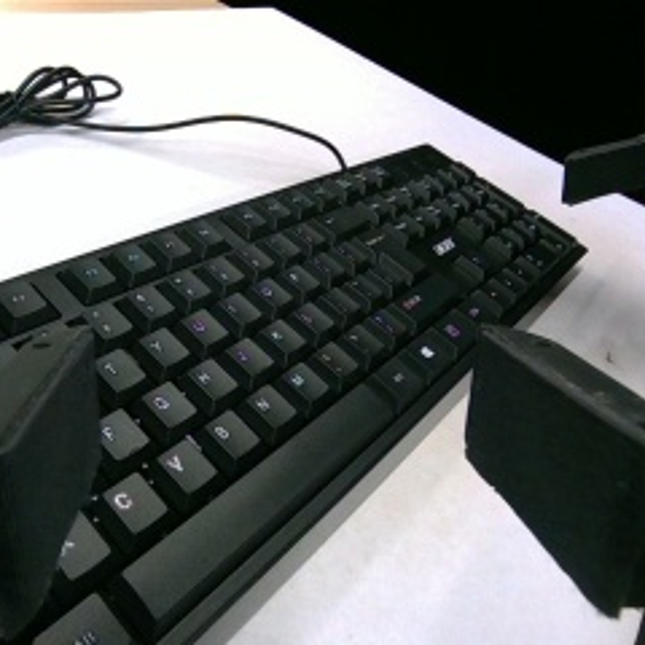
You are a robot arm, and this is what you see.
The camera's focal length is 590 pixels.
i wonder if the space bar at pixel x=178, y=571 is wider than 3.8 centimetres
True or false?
False
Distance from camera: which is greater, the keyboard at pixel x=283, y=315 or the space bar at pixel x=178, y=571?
The keyboard
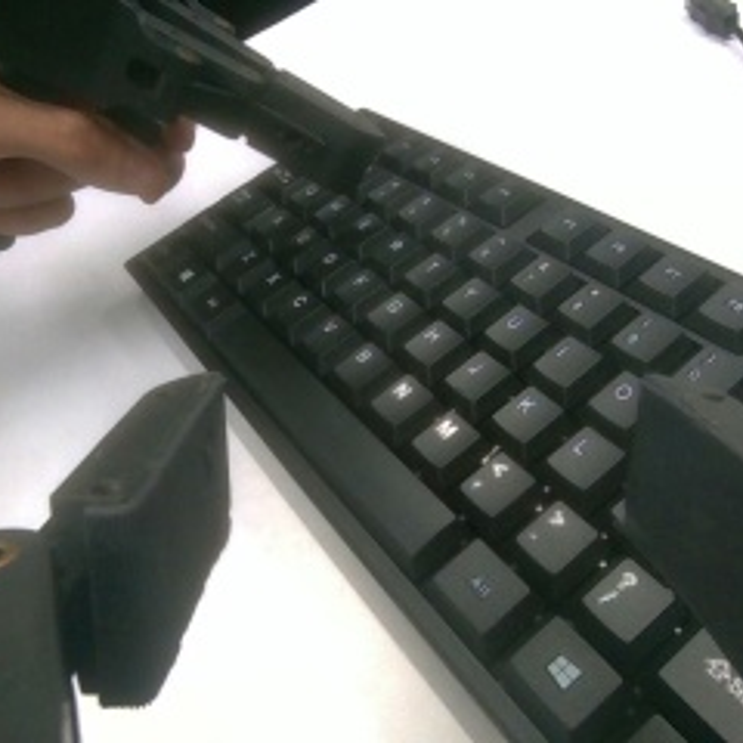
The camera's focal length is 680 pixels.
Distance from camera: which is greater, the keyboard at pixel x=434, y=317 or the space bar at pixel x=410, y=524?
The keyboard
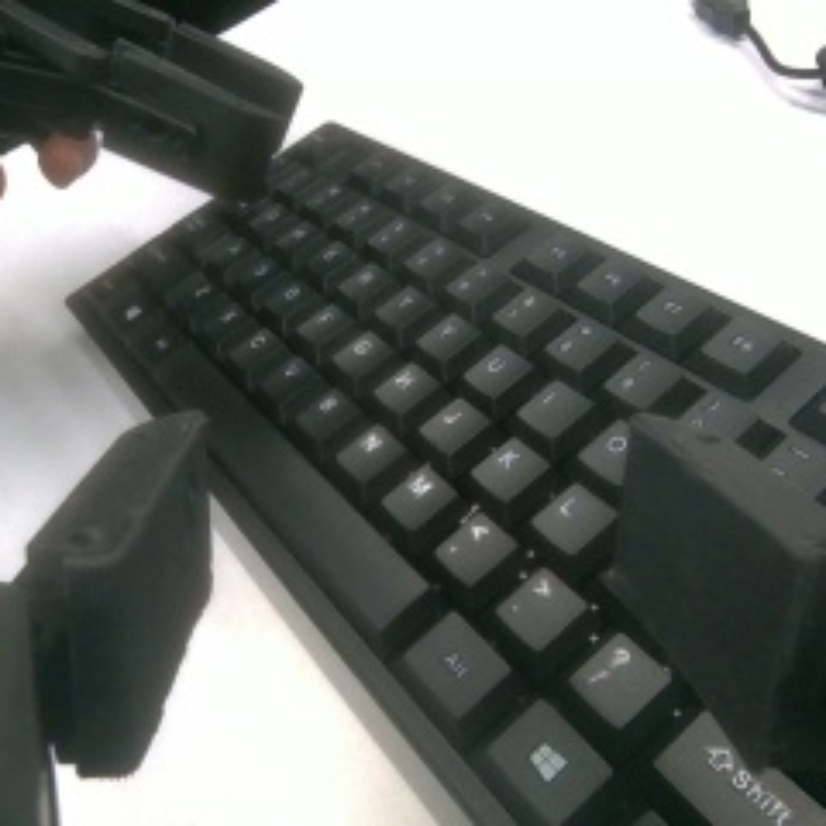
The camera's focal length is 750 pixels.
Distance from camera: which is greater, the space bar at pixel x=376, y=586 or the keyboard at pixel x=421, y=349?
The keyboard
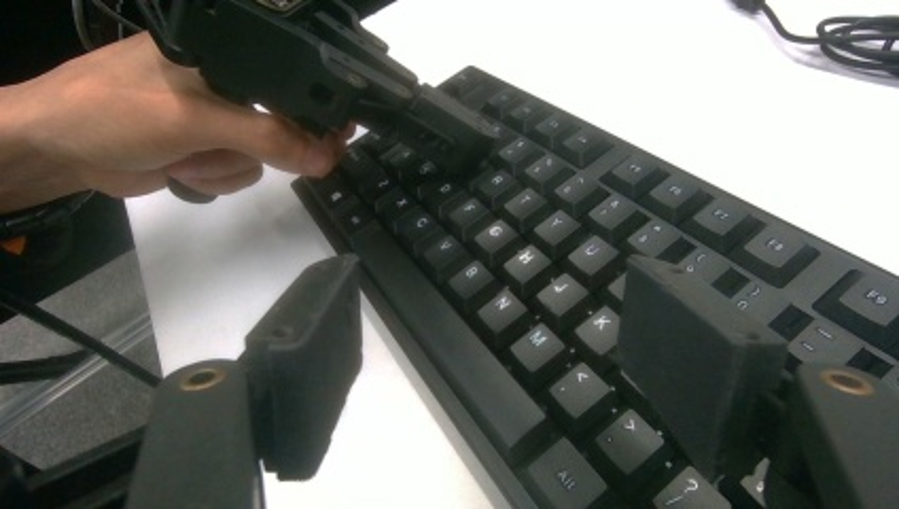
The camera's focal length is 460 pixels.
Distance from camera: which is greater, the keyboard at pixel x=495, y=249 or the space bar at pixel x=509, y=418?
The keyboard
